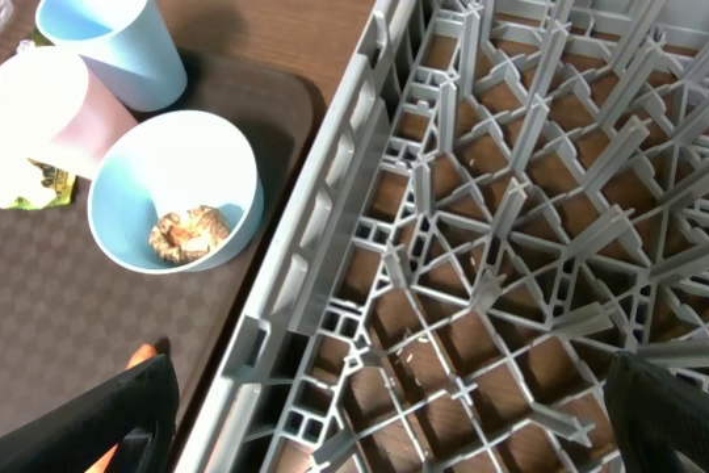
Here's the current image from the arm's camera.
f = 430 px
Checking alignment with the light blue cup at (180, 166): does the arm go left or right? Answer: Looks like left.
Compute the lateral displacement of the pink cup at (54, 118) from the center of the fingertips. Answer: Roughly 22 cm left for the pink cup at (54, 118).
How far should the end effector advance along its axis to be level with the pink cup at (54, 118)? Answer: Approx. 21 cm.
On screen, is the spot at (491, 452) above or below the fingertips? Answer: In the shot, the spot at (491, 452) is below the fingertips.
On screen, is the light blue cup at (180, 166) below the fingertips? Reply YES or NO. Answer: NO.
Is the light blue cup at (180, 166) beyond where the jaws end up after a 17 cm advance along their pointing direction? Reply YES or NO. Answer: YES
